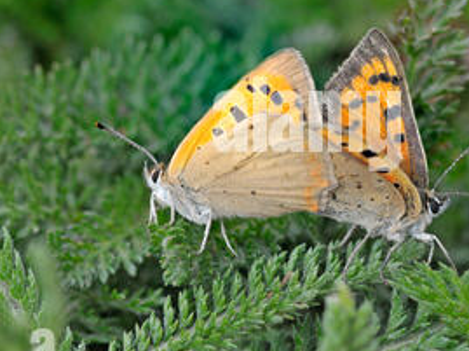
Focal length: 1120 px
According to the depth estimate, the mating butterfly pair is 9.1 cm from the camera.
